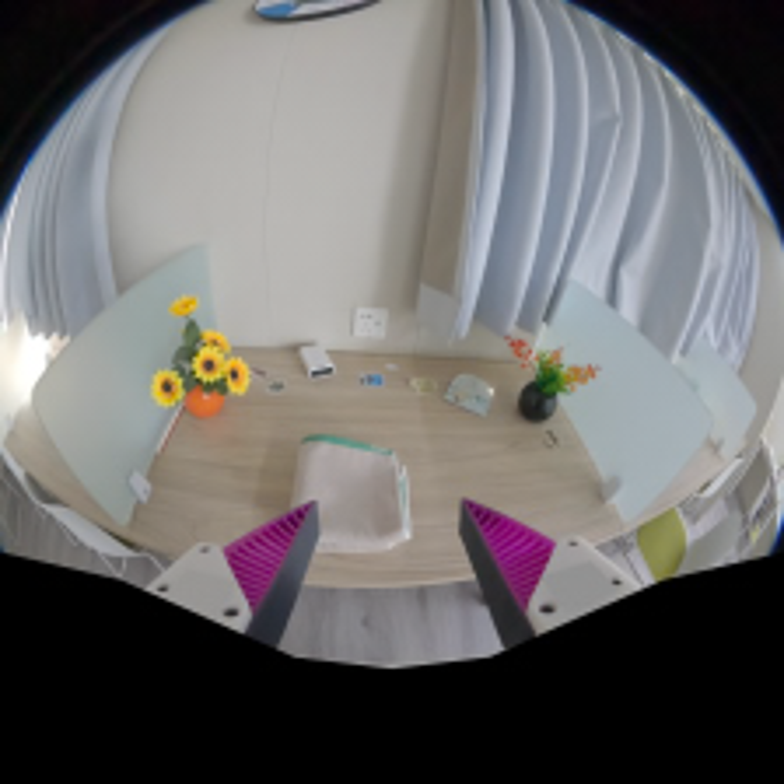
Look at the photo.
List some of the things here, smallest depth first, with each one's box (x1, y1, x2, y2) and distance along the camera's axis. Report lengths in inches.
1. yellow sunflower: [168, 294, 200, 315]; 17.2 in
2. yellow sunflower: [150, 371, 186, 406]; 17.2 in
3. folded beige cloth: [290, 434, 410, 553]; 18.0 in
4. frosted glass partition: [539, 284, 710, 522]; 18.5 in
5. yellow sunflower: [192, 346, 224, 382]; 19.0 in
6. yellow sunflower: [203, 329, 231, 354]; 20.6 in
7. yellow sunflower: [224, 357, 252, 396]; 20.9 in
8. orange vase: [186, 385, 224, 416]; 21.6 in
9. black vase: [518, 382, 556, 424]; 27.3 in
10. white box: [301, 346, 336, 378]; 29.8 in
11. white wall socket: [354, 308, 388, 340]; 31.4 in

